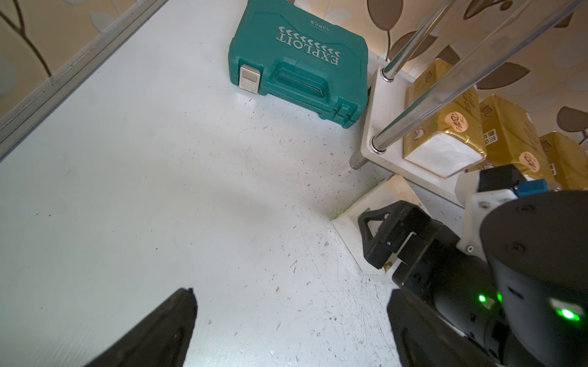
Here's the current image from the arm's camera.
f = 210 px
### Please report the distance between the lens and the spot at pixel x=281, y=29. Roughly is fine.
14in

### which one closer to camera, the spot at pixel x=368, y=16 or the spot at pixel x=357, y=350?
the spot at pixel x=357, y=350

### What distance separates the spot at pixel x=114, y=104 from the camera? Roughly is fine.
11in

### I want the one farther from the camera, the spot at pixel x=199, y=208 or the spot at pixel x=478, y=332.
the spot at pixel x=199, y=208

